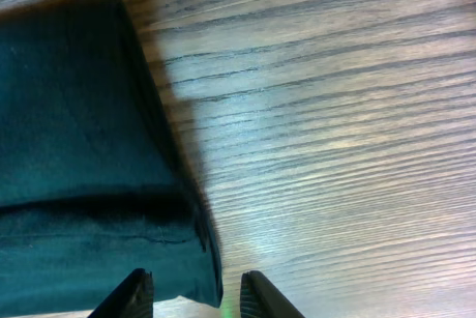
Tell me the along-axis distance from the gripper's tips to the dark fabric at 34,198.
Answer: Roughly 5.6 cm
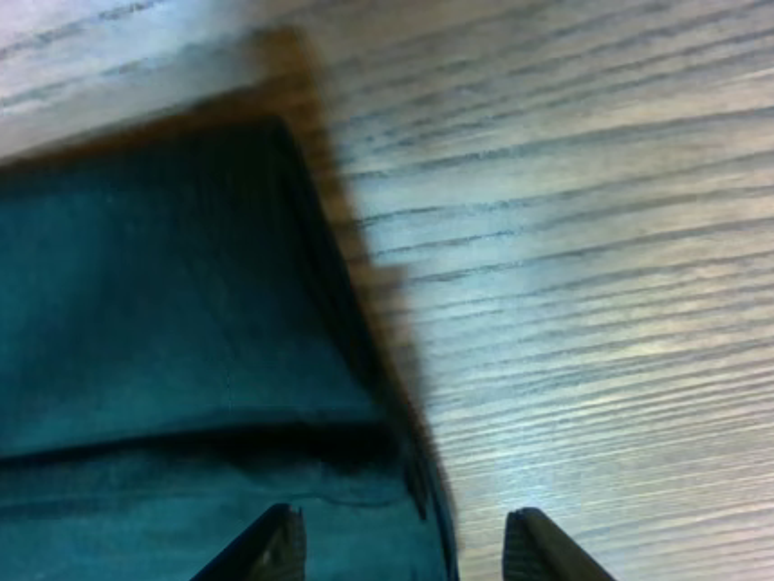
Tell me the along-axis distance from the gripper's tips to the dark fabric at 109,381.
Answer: Roughly 5.7 cm
